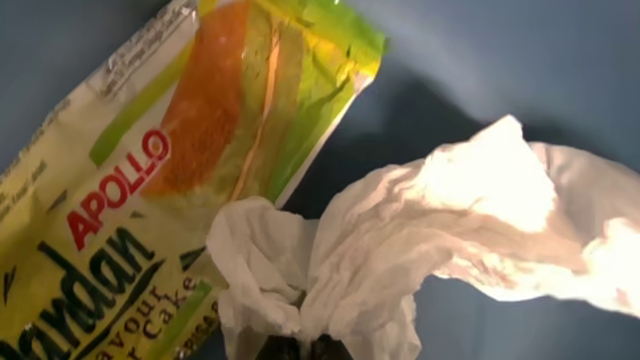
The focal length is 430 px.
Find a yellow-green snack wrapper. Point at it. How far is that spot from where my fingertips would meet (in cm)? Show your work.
Where the fingertips would meet: at (295, 348), depth ≈ 9.5 cm
Yellow-green snack wrapper: at (53, 306), depth ≈ 8.8 cm
Forward = object depth − fingertip depth = 8.8 − 9.5 = -0.7 cm
Right of the fingertips ≈ -5.0 cm
Down from the fingertips ≈ -1.1 cm
Distance = √(forward² + right² + down²) = √((-0.7)² + (-5.0)² + (-1.1)²) = 5.2 cm
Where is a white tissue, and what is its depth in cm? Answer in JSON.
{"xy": [532, 221], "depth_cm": 9.8}
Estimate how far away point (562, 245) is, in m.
0.095
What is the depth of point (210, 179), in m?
0.099
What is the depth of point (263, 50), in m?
0.099
